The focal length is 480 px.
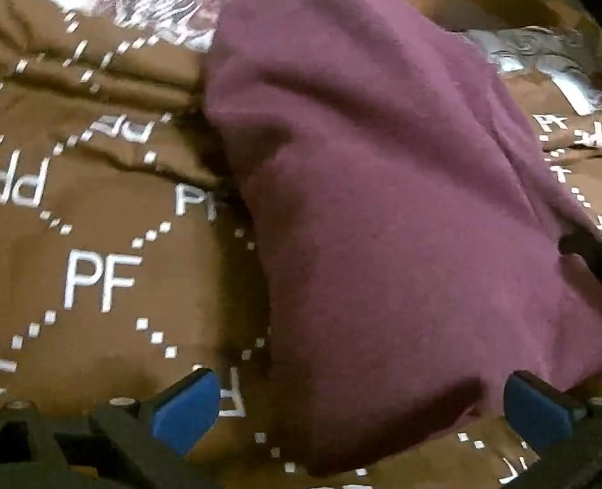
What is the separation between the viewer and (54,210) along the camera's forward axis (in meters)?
0.193

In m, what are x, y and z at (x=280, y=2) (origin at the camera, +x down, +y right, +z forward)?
(-0.118, -0.013, 0.212)

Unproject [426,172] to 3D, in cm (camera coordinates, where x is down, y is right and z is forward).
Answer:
(-2.8, 4.8, 17.9)

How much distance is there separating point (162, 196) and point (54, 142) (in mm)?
63

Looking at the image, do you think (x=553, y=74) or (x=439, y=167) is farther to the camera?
(x=553, y=74)

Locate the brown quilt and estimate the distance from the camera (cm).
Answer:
(38, 213), 18.9 cm

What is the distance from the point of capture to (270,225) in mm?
189

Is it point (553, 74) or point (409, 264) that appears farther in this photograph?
point (553, 74)

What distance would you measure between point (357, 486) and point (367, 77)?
0.557ft

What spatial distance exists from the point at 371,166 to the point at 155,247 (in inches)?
3.98

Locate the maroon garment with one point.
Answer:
(395, 199)

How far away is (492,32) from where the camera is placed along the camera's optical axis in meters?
0.457

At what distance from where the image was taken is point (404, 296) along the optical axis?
151 millimetres

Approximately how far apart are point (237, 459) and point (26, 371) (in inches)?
3.46

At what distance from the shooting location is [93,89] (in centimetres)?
22.3

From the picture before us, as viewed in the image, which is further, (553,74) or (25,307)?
(553,74)

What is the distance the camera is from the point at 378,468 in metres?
0.185

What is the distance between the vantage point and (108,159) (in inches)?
8.64

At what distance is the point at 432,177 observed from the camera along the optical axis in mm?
178
